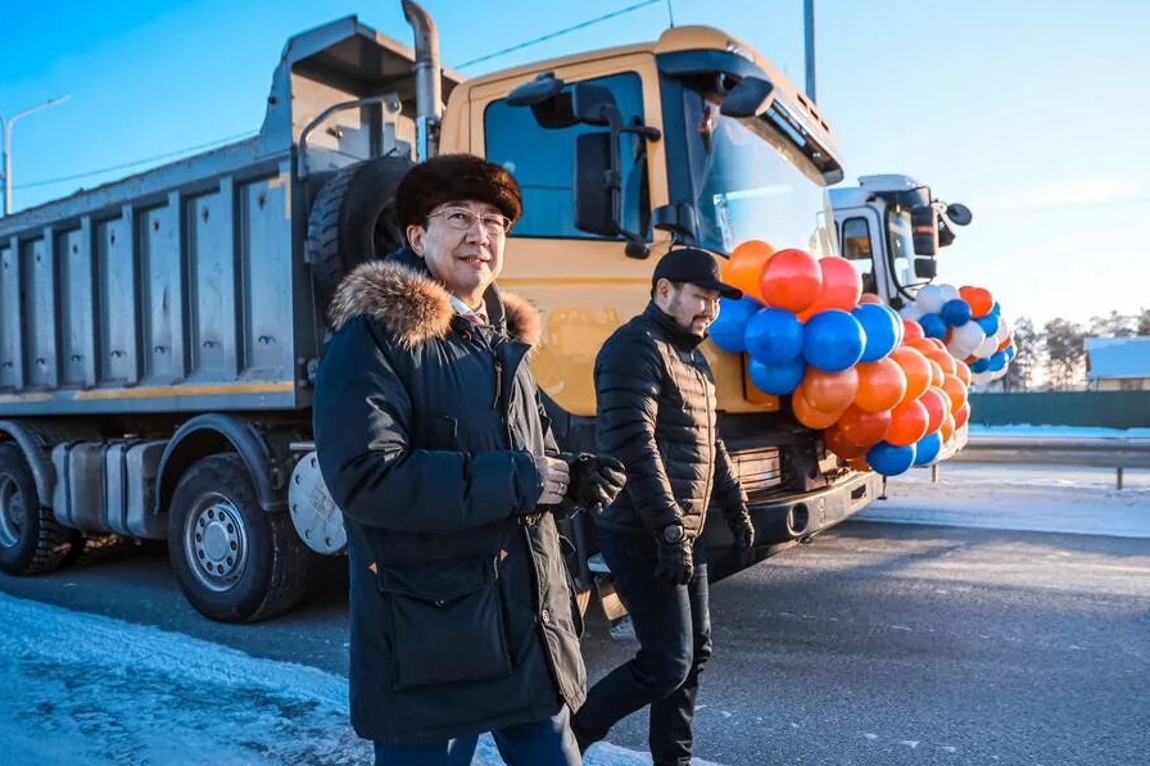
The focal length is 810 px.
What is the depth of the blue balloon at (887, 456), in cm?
469.9
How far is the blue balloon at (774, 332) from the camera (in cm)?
406.6
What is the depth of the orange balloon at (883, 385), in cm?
431.6
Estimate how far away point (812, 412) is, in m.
4.277
